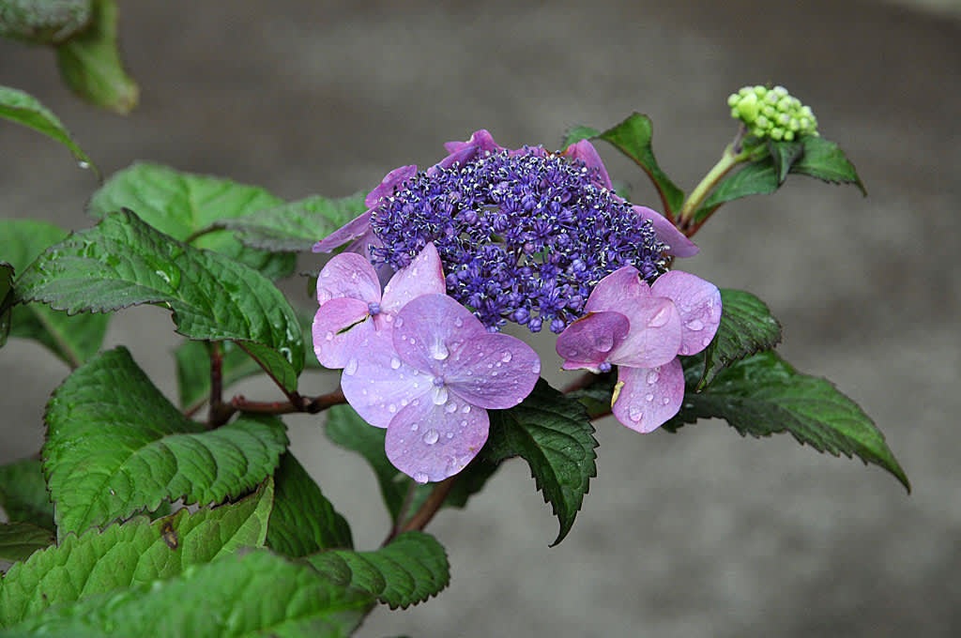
[INFO] length estimate for the green unopened bud cluster at (771, 113) (cm): 2.6
[INFO] width (the magenta petal at (435, 438)) (cm): 2.4
[INFO] the pink sterile floret at (436, 385) real width (cm): 3.7
[INFO] estimated depth of the four-petaled pink flower at (643, 340) (cm): 31.9
[INFO] the hydrangea flower head at (513, 229) actual length (cm): 8.8
